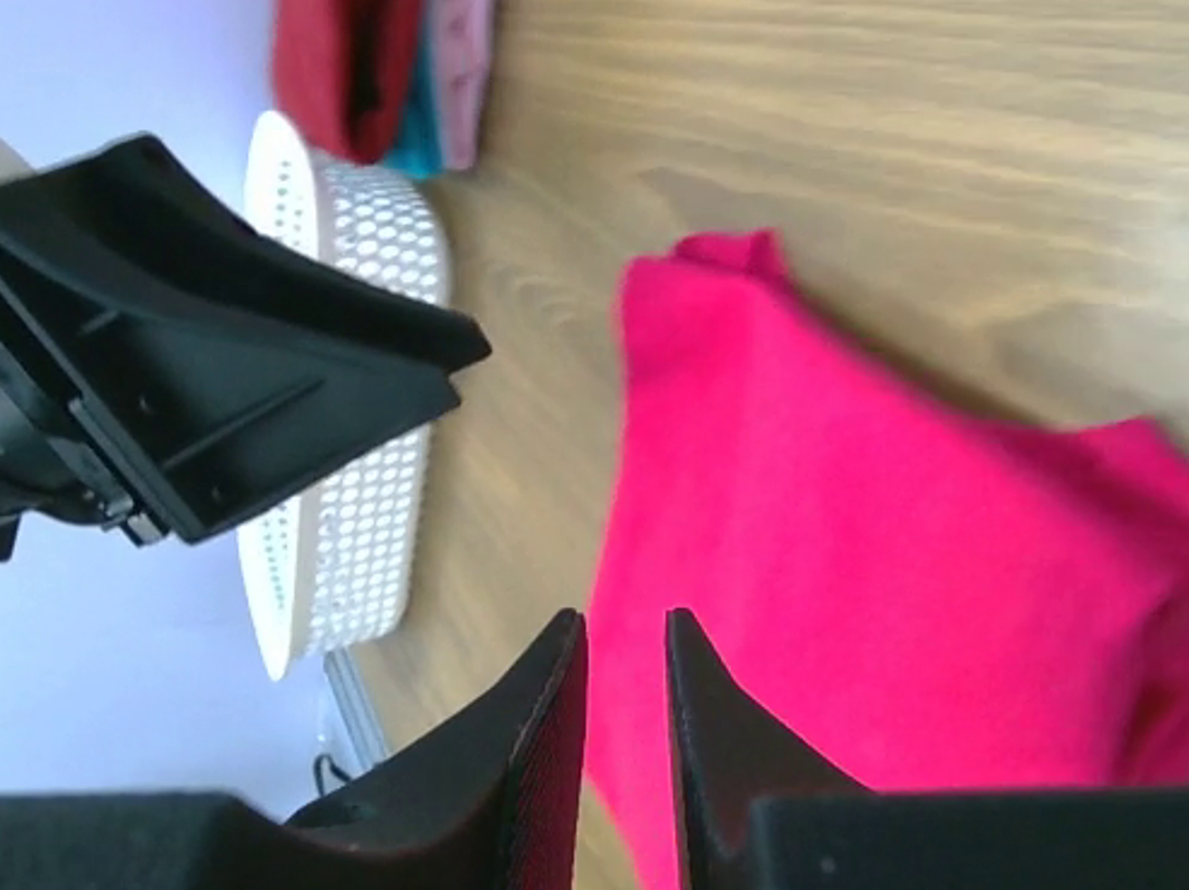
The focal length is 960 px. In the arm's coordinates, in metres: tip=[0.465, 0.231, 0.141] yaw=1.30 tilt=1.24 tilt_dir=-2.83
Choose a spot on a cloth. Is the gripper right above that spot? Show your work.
Cloth: pixel (973, 604)
Spot straight below the gripper: (1040, 598)
Error right in the image ~ -0.020 m
Error up in the image ~ -0.002 m
Image right, in the arm's axes = (cos(yaw), sin(yaw)) = (cos(1.30), sin(1.30)) = (0.267, 0.964)
Image up, in the arm's axes = (-sin(yaw), cos(yaw)) = (-0.964, 0.267)
Move = error right * image right + error up * image up = -0.020 * (0.267, 0.964) + (-0.002) * (-0.964, 0.267) = (-0.003, -0.020) m
New position = tip + move = (0.465, 0.231) + (-0.003, -0.020) = (0.462, 0.211) m
Length of the move = sqrt((-0.003)**2 + (-0.020)**2) = 0.02022 m
Lined up (within 0.02 m)? 0.02022 >= 0.02, so no
